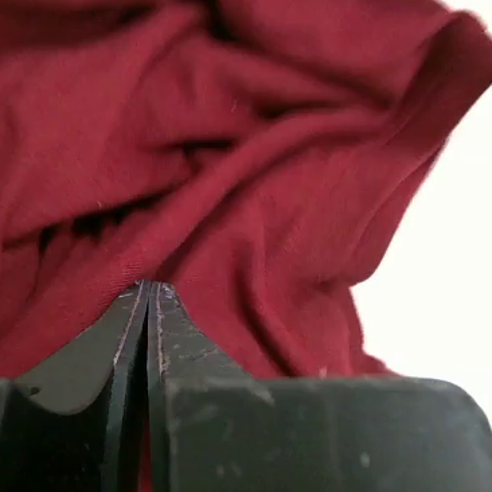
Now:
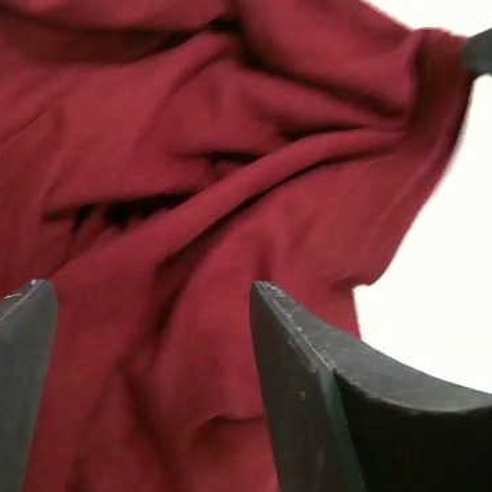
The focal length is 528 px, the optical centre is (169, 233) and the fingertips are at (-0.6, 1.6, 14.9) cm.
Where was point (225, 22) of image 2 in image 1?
out of view
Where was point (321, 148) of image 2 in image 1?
[306, 130]
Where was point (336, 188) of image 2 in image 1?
[320, 180]
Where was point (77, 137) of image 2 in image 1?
[33, 143]
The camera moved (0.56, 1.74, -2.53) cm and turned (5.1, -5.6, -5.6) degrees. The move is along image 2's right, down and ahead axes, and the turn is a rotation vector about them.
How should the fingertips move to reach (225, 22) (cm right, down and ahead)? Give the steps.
Same point in image 1: out of view, so can't triangulate
Estimated depth ≈ 21.0 cm
Right of the camera = (x - centre x) × depth / focal length = (225 - 169) × 21.0 / 528 = 2.2 cm
Down from the camera = (y - centre y) × depth / focal length = (22 - 233) × 21.0 / 528 = -8.4 cm
From the fingertips = (right, down, depth) - fingertips = (2.2, -8.4, 21.0) - (-0.6, 1.6, 14.9) = (2.8, -10.0, 6.1) cm
Between the fingers? no
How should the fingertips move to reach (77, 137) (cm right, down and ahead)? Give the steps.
Same point in image 1: (33, 143)
Lens distortion: small
Corrected for the turn = (33, 143) rotated by (-5.1, 5.6, 5.6) degrees = (95, 182)
Disparity in y = 182 - 137 = 45 px
Pixels from centre = 182 - 233 = -51 px
Depth = (focal length × move down - pixels from centre × move ahead) / disparity = (528 × 1.74 - (-51) × (-2.53)) / 45 = (918.72 - 129.03) / 45 = 789.69 / 45 = 17.5 cm
Right of the camera = (x - centre x) × depth / focal length = (77 - 169) × 17.5 / 528 = -3.0 cm
Down from the camera = (y - centre y) × depth / focal length = (137 - 233) × 17.5 / 528 = -3.2 cm
From the fingertips = (right, down, depth) - fingertips = (-3.0, -3.2, 17.5) - (-0.6, 1.6, 14.9) = (-2.4, -4.8, 2.6) cm
Between the fingers? no
